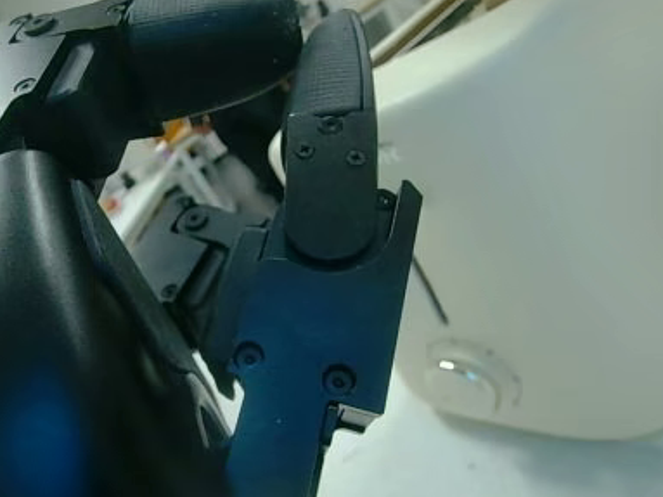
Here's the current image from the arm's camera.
camera range to the point at [473, 165]: 0.177 m
the point at [629, 371] depth: 0.199 m
proximity winner the point at [636, 366] vs the point at [454, 487]: the point at [636, 366]
the point at [572, 371] camera range: 0.202 m
